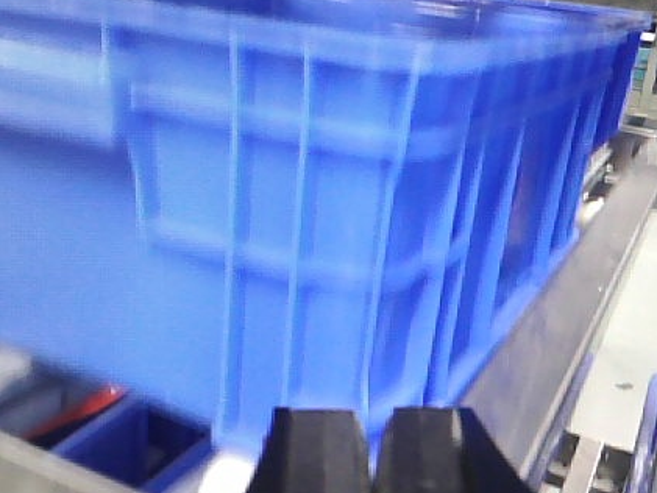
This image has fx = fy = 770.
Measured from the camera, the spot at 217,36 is 24 cm away.
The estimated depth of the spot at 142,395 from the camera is 33 cm.
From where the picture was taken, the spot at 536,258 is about 49 cm away.
